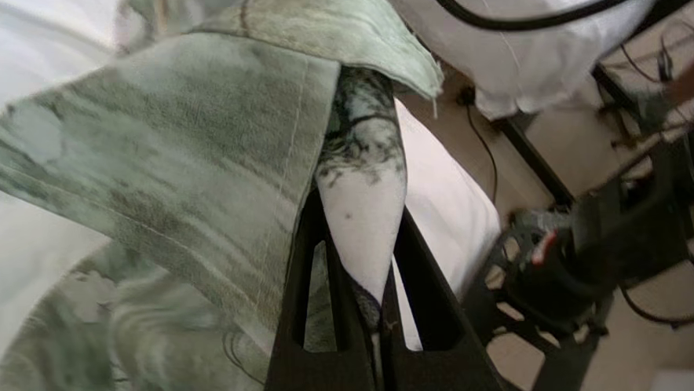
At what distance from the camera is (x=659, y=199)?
16.84 inches

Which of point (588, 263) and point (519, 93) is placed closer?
point (588, 263)

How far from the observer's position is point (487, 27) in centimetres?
108.3

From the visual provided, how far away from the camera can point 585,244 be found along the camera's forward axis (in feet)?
1.62

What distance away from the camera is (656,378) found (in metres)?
1.60

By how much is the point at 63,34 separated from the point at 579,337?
63.7 cm

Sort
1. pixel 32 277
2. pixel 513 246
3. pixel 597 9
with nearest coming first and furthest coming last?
pixel 32 277 → pixel 513 246 → pixel 597 9

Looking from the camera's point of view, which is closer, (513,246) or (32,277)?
(32,277)

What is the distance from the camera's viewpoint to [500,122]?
1.60 meters

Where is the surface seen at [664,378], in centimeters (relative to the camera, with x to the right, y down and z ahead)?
(96.0, 55.9, 158.7)

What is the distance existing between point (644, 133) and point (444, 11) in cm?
125.8

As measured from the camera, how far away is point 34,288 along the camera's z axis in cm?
40.9

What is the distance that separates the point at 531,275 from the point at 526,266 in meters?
0.02

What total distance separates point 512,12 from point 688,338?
4.323 feet

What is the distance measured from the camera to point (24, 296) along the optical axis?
15.90 inches

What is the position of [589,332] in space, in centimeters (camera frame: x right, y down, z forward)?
(27.7, 15.9, 60.0)

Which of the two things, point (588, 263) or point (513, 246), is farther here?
point (513, 246)

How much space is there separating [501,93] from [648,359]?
1.05 m

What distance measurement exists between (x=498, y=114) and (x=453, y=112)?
332mm

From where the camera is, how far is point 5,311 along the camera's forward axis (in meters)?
0.40

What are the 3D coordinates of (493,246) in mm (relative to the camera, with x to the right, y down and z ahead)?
(180, 65, 646)

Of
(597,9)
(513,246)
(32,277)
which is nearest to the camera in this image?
(32,277)

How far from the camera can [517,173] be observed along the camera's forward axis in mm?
1600
